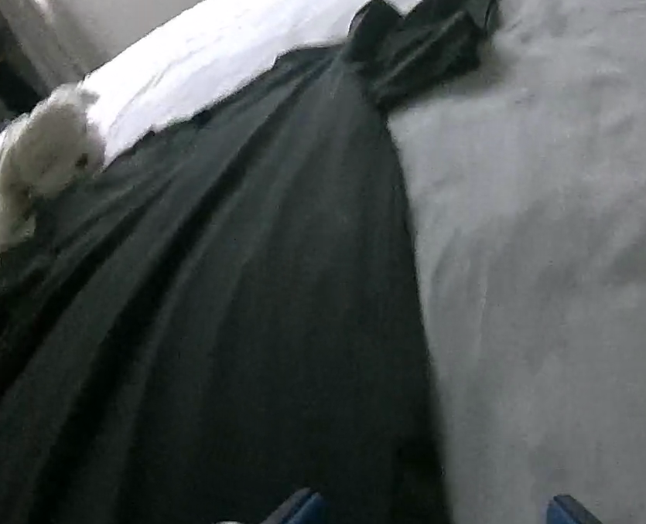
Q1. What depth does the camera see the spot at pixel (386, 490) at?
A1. Approximately 18.1 cm.

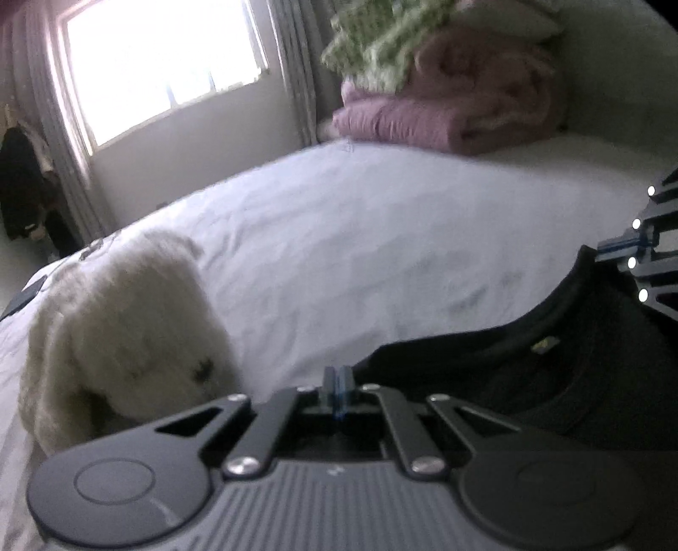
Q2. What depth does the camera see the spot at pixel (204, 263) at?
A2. Approximately 42.7 cm.

